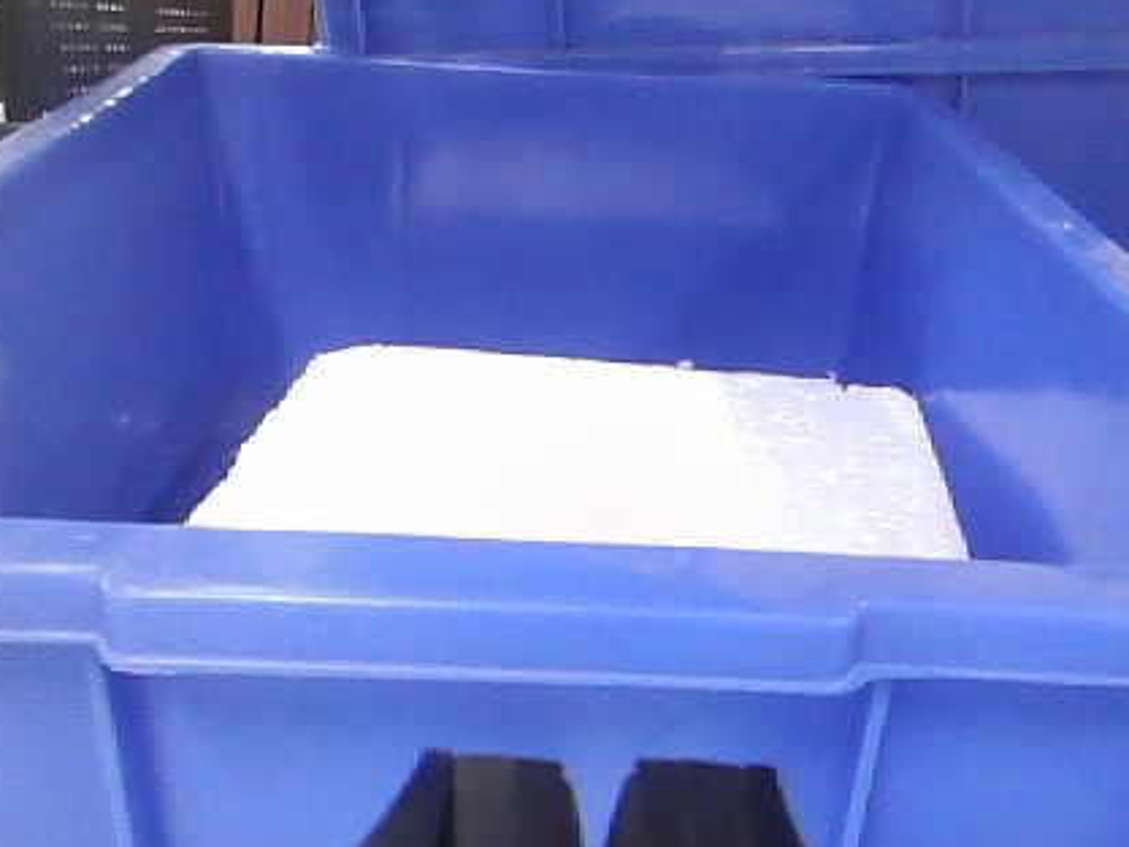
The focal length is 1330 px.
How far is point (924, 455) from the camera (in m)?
0.495
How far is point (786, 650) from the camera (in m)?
0.213
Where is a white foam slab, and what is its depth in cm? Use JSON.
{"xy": [588, 455], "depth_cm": 48.6}
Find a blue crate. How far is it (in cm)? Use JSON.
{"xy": [534, 320], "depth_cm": 67.3}
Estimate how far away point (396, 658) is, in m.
0.214
